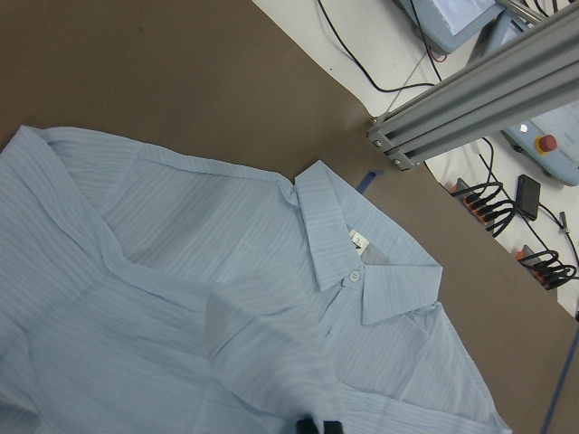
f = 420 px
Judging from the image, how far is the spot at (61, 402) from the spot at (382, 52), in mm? 621
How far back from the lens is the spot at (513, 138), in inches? 28.7
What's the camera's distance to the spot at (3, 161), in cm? 33.3
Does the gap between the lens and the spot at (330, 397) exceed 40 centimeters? no
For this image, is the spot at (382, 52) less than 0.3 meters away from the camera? no
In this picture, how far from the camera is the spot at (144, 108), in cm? 39.0
